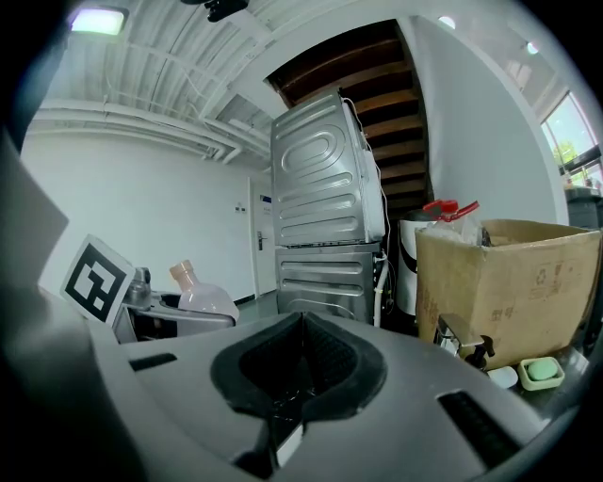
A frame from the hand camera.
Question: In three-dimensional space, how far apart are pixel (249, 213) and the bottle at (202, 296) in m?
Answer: about 2.358 m

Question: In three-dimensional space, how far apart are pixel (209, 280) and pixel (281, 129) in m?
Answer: about 1.907 m

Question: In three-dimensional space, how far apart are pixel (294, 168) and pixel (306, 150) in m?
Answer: about 0.112 m

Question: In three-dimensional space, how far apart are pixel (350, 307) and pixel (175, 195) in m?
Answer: about 2.132 m

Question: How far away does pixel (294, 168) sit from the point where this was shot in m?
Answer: about 0.673 m

